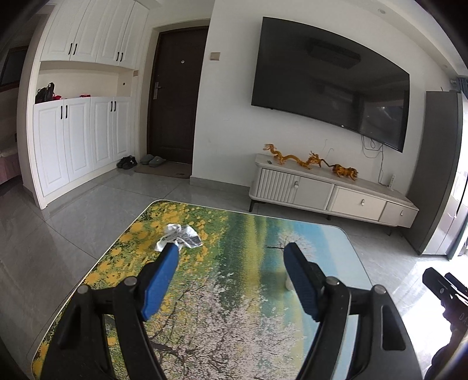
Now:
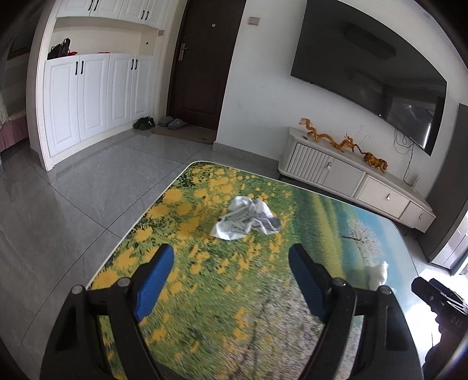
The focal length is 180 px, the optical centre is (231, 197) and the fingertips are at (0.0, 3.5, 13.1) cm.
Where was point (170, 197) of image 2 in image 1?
[134, 228]
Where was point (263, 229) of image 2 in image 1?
[187, 244]
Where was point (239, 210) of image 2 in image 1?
[171, 233]
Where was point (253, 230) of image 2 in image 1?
[187, 246]
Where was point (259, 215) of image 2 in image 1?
[182, 235]
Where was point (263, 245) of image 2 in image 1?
[192, 256]
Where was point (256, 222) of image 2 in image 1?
[179, 240]
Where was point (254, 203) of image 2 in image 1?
[182, 227]
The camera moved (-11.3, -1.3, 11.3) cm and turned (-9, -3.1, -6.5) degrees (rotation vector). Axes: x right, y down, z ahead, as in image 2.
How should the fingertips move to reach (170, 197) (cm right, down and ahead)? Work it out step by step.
In image 1: (134, 228)
Lens distortion: too large to triangulate
Depth: about 28.4 cm
Right of the camera: about -10.1 cm
Down from the camera: about 0.0 cm
From the fingertips = (right, down, depth) - fingertips = (-10.1, 0.0, 28.4) - (0.0, 3.5, 13.1) = (-10.1, -3.5, 15.3) cm
Between the fingers? no
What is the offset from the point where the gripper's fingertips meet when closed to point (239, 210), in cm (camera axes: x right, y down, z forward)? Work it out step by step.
In image 1: (171, 233)
Lens distortion: too large to triangulate
Depth: about 22.6 cm
Right of the camera = (x - centre x) * depth / focal length = (239 - 231) * 22.6 / 180 = 1.0 cm
Down from the camera = (y - centre y) * depth / focal length = (210 - 197) * 22.6 / 180 = 1.6 cm
From the fingertips = (right, down, depth) - fingertips = (1.0, 1.6, 22.6) - (0.0, 3.5, 13.1) = (1.0, -1.9, 9.5) cm
Between the fingers? no
